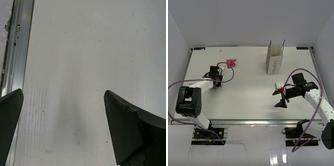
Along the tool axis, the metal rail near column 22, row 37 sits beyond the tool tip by 17.0cm.
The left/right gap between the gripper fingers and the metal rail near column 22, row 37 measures 8.8cm left.
